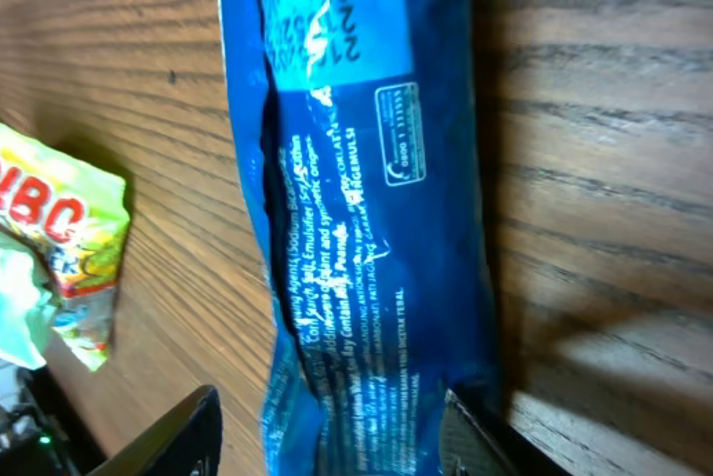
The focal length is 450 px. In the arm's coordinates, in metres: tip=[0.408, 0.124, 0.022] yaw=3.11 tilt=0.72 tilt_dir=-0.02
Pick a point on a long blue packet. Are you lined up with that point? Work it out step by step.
Long blue packet: pixel (349, 77)
Where the gripper would land if lowered vertically: (327, 410)
Gap right in the picture ≈ 0.003 m
Gap up in the picture ≈ 0.066 m
Picture right, in the arm's axes = (cos(yaw), sin(yaw)) = (cos(3.11), sin(3.11)) = (-1.000, 0.032)
Picture up, in the arm's axes = (-sin(yaw), cos(yaw)) = (-0.032, -1.000)
Move = gap right × picture right + gap up × picture up = 0.003 × (-1.000, 0.032) + 0.066 × (-0.032, -1.000) = (-0.005, -0.066) m
New position = tip + move = (0.408, 0.124) + (-0.005, -0.066) = (0.403, 0.058) m
Distance to move = √((-0.005)² + (-0.066)²) = 0.066 m
Lined up (within 0.02 m)? 0.066 ≥ 0.02, so no
